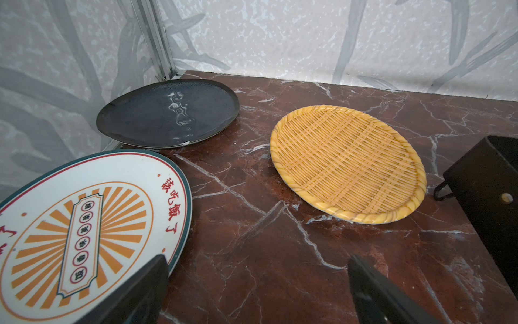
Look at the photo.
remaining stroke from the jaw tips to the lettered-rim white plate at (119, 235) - 5.8 cm
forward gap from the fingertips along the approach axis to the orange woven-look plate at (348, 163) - 14.1 cm
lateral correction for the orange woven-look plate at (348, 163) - right
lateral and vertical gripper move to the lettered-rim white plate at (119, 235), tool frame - 12.7 cm to the left; 4.4 cm down
